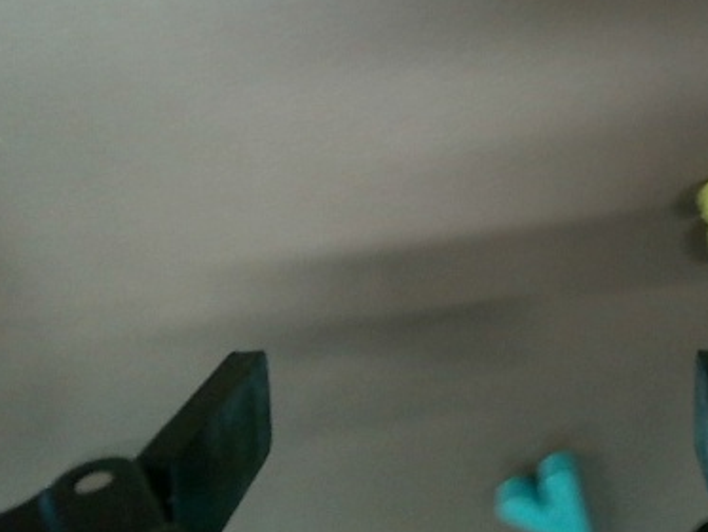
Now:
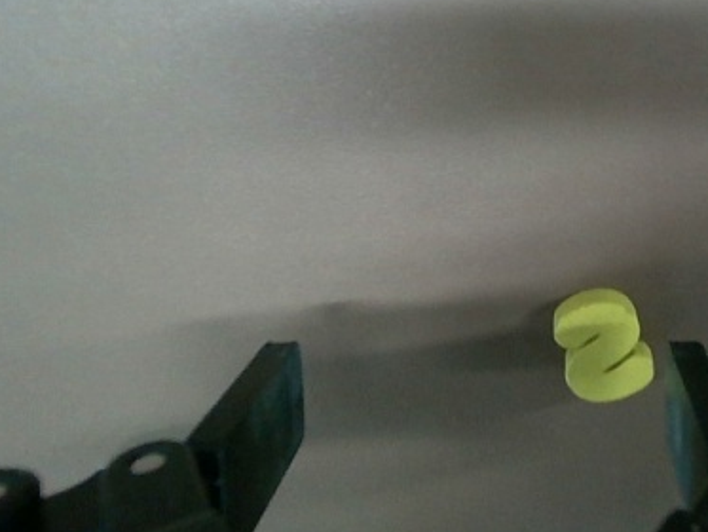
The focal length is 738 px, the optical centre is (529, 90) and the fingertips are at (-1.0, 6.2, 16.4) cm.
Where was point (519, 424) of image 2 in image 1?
[669, 298]
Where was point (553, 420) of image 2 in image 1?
[699, 296]
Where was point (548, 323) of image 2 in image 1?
[693, 203]
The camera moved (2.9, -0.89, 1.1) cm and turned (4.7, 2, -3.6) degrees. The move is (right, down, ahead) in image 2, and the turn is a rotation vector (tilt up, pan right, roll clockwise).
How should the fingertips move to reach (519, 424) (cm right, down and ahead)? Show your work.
Match in image 1: (669, 298)
Lens distortion: small
Without the rotation = (669, 298) rotated by (-4.7, -2, 3.6) degrees = (630, 371)
Disparity in x = 630 - 519 = 111 px
Pixels from centre = 630 - 529 = 101 px
Depth = (focal length * move right - pixels from centre * move ahead) / disparity = (738 * 2.9 - 101 * 1.1) / 111 = (2140.2 - 111.1) / 111 = 2029.1 / 111 = 18.3 cm
Right of the camera = (x - centre x) * depth / focal length = (519 - 529) * 18.3 / 738 = -0.2 cm
Down from the camera = (y - centre y) * depth / focal length = (424 - 90) * 18.3 / 738 = 8.3 cm
From the fingertips = (right, down, depth) - fingertips = (-0.2, 8.3, 18.3) - (-1.0, 6.2, 16.4) = (0.8, 2.1, 1.9) cm
Between the fingers? no
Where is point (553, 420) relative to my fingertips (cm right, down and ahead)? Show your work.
Match in image 1: (699, 296)
Lens distortion: small
Without the rotation = (699, 296) rotated by (-4.7, -2, 3.6) degrees = (661, 371)
Disparity in x = 661 - 553 = 108 px
Pixels from centre = 661 - 529 = 132 px
Depth = (focal length * move right - pixels from centre * move ahead) / disparity = (738 * 2.9 - 132 * 1.1) / 108 = (2140.2 - 145.2) / 108 = 1995 / 108 = 18.5 cm
Right of the camera = (x - centre x) * depth / focal length = (553 - 529) * 18.5 / 738 = 0.6 cm
Down from the camera = (y - centre y) * depth / focal length = (420 - 90) * 18.5 / 738 = 8.3 cm
From the fingertips = (right, down, depth) - fingertips = (0.6, 8.3, 18.5) - (-1.0, 6.2, 16.4) = (1.6, 2.1, 2.1) cm
Between the fingers? no
